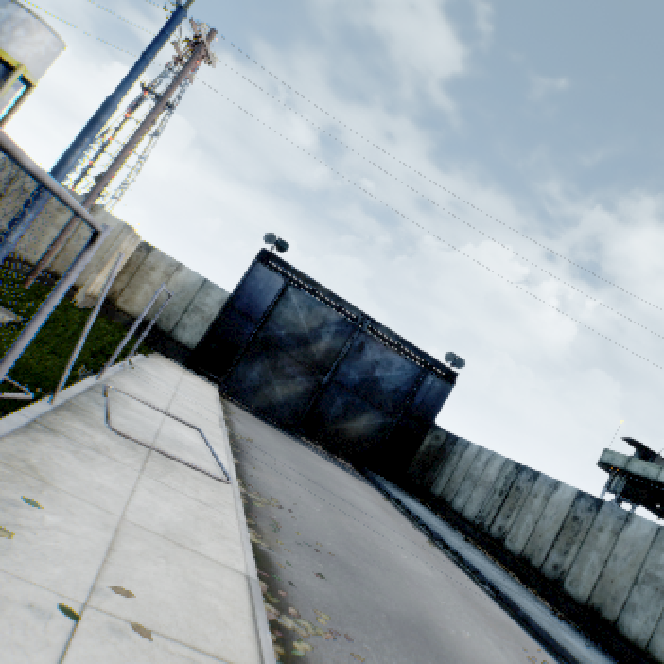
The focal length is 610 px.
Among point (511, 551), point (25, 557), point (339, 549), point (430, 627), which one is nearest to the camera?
point (25, 557)

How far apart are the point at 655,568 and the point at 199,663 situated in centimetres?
1403

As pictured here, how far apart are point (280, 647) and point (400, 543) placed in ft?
30.9

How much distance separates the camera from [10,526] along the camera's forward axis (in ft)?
15.7

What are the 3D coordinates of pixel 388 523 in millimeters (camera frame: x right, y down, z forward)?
(1701, 5340, 16827)

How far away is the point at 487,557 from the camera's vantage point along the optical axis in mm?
20160

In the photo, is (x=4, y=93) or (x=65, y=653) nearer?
(x=65, y=653)

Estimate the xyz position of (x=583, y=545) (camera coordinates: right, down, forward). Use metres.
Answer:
(7.48, 6.35, 16.94)

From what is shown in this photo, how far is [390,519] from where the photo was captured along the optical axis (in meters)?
17.8

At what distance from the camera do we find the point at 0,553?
4.36 metres

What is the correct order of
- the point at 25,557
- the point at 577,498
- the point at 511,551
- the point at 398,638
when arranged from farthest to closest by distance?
1. the point at 511,551
2. the point at 577,498
3. the point at 398,638
4. the point at 25,557

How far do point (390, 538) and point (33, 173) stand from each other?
516 inches

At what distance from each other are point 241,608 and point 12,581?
1999 mm

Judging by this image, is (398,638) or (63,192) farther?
(398,638)

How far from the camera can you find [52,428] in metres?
7.74

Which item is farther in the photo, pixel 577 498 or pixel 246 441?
pixel 577 498

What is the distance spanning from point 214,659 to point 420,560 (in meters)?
10.3

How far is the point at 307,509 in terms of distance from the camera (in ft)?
40.8

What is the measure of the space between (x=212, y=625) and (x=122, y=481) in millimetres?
2738

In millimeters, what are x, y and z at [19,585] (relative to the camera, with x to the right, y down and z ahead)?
(-1861, 1563, 4098)

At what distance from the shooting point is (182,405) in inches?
606

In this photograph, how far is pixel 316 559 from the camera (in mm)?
9195

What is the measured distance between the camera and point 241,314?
27.3 meters
